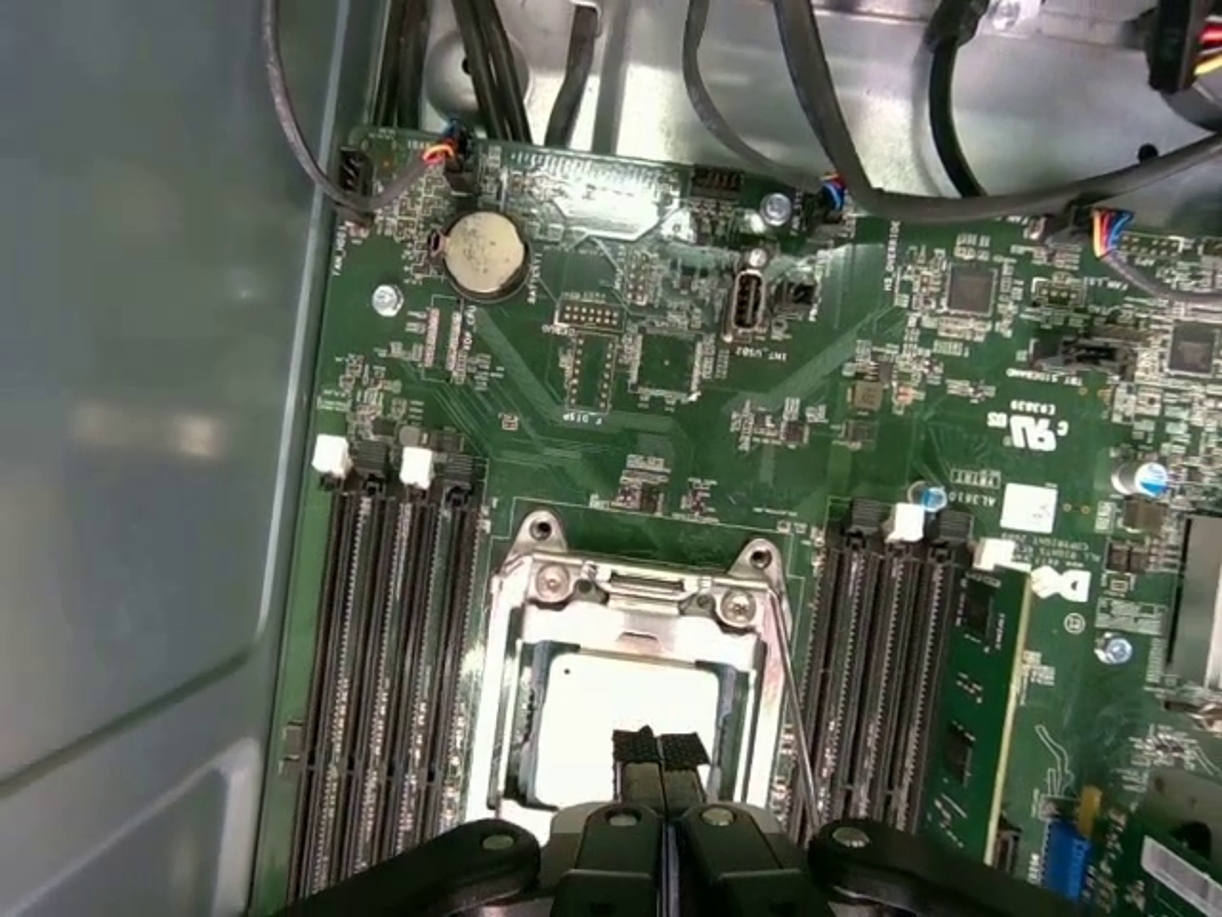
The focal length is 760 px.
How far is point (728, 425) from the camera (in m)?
0.19
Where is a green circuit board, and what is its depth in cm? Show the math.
Position in the image: (676, 438)
Endpoints: (332, 256), (1169, 609)
Apparent span = √((1169 - 332)² + (609 - 256)²) = 908 px
Real span ≈ 23.2 cm
Depth = focal length × real span / apparent span = 760 × 23.2 / 908 = 19.4 cm
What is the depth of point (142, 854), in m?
0.15
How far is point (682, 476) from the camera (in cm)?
19.2
